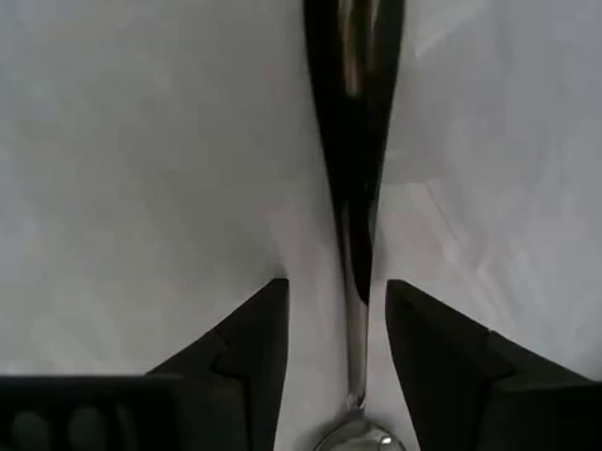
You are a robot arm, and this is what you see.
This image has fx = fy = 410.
1. Work out how far the spot at pixel [554, 104] is from the camera's viewpoint. (in centimeters) Return JSON.
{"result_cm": 9.1}
2. So how far is the spot at pixel [409, 264] from the spot at pixel [70, 241]? (in centimeters) Return JSON.
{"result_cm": 8.1}
3. Please report the distance between the lens and the spot at pixel [516, 404]. (in centimeters) Return JSON.
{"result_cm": 5.2}
4. How far is the spot at pixel [108, 69] away from the spot at pixel [554, 104]? (in centimeters) Return JSON.
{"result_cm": 9.4}
5. Measure the straight-line distance from the spot at pixel [47, 273] to the spot at pixel [580, 142]. (in centimeters) Return JSON.
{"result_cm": 12.8}
